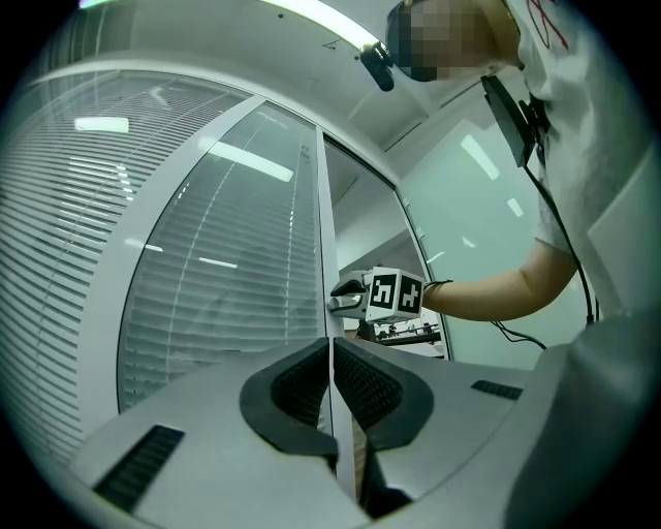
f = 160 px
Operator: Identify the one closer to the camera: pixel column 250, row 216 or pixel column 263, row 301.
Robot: pixel column 263, row 301
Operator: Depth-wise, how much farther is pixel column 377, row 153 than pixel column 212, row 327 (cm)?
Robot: approx. 130.0 cm
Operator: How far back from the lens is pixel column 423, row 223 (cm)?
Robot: approx. 102.0 cm
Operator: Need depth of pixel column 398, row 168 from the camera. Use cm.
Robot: approx. 190.1 cm
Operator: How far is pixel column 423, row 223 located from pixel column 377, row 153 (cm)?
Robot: approx. 110.7 cm
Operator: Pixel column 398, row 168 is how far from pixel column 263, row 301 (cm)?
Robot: approx. 240.5 cm
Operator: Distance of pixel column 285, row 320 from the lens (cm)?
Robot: approx. 31.1 cm
